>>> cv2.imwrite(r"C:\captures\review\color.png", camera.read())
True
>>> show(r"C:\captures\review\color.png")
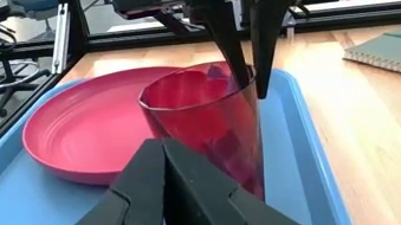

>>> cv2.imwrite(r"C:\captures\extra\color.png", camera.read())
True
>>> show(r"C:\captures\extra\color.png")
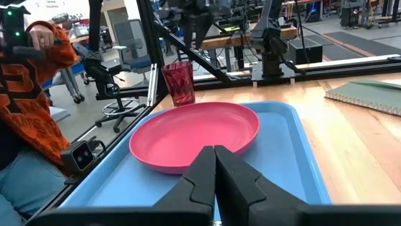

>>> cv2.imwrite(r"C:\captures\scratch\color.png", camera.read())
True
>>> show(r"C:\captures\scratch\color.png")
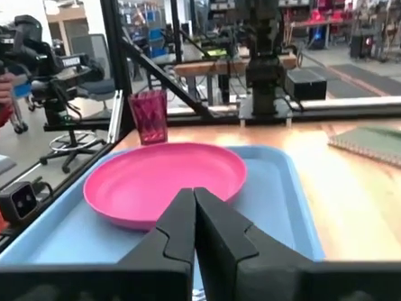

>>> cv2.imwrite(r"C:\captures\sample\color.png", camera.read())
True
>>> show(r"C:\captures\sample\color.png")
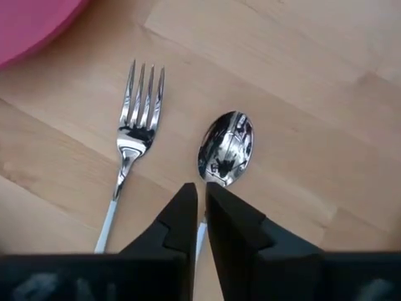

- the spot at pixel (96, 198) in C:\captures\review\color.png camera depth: 358 mm
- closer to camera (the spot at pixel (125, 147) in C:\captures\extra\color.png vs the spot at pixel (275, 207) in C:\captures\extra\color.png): the spot at pixel (275, 207) in C:\captures\extra\color.png
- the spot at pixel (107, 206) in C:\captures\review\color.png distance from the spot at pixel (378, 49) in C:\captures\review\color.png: 613 mm
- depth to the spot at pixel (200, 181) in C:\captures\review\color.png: 79 mm
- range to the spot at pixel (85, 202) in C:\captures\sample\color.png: 181 mm
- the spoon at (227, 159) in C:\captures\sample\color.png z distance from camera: 171 mm
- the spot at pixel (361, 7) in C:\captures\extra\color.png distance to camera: 4959 mm
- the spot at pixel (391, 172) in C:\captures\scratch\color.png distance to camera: 474 mm
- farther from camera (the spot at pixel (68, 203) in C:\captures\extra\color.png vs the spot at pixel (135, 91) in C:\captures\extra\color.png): the spot at pixel (135, 91) in C:\captures\extra\color.png
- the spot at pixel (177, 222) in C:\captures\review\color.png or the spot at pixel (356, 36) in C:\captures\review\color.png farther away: the spot at pixel (356, 36) in C:\captures\review\color.png
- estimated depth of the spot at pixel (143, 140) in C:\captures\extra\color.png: 473 mm
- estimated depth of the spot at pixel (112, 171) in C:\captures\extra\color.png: 416 mm
